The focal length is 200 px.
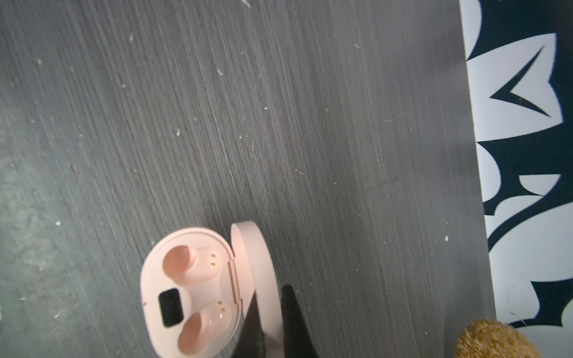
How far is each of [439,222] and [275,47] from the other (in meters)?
0.289

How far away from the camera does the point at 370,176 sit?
216mm

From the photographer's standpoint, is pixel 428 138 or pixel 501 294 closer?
pixel 428 138

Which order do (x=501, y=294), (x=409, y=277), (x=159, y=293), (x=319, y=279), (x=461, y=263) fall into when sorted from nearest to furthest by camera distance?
(x=159, y=293), (x=319, y=279), (x=409, y=277), (x=461, y=263), (x=501, y=294)

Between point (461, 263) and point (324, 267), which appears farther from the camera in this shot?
point (461, 263)

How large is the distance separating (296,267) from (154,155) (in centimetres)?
14.1

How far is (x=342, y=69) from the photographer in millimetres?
200

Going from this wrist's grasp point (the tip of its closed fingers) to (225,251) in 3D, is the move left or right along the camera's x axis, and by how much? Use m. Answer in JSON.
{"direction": "left", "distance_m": 0.024}

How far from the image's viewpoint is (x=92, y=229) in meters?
0.123

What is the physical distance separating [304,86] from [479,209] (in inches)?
13.56

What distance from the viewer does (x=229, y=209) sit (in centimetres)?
15.5

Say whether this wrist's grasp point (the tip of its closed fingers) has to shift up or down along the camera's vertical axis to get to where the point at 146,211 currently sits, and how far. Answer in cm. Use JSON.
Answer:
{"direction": "up", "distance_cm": 3.1}

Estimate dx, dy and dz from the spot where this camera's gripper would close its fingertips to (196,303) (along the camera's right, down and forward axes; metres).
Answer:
(-0.036, 0.004, 0.001)

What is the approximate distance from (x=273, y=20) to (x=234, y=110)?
8.2 centimetres

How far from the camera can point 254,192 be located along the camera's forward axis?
163 mm

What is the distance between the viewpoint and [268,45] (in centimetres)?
16.8

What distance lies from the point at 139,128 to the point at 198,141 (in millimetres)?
37

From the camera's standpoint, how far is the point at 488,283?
0.327 meters

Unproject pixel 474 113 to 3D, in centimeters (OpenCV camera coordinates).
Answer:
(33.4, -10.6, 33.6)

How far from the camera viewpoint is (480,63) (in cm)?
31.6

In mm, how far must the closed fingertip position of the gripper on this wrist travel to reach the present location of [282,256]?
81

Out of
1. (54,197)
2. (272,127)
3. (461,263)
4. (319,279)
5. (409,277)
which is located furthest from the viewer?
(461,263)

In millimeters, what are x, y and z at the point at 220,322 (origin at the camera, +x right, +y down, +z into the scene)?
(-27, 67, 101)

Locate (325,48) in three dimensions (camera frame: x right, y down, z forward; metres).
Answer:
(0.048, -0.118, 0.191)

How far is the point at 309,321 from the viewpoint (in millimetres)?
186

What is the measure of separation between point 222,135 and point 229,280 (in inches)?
3.77

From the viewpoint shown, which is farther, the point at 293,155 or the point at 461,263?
the point at 461,263
